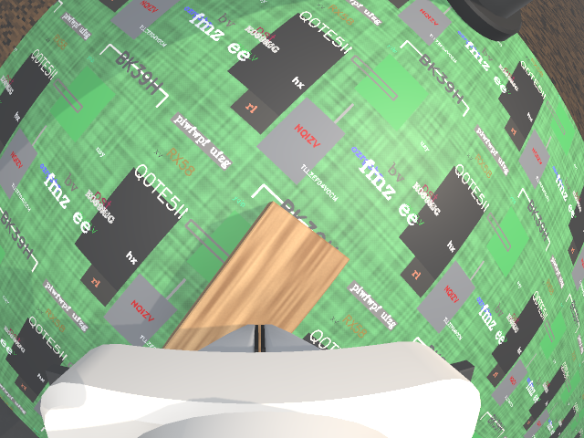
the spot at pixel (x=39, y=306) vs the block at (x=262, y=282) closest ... the block at (x=262, y=282)
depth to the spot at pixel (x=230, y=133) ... 17 cm
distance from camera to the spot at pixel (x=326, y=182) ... 18 cm
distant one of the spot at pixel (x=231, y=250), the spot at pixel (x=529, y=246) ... the spot at pixel (x=529, y=246)
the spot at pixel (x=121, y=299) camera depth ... 17 cm
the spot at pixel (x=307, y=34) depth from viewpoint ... 17 cm
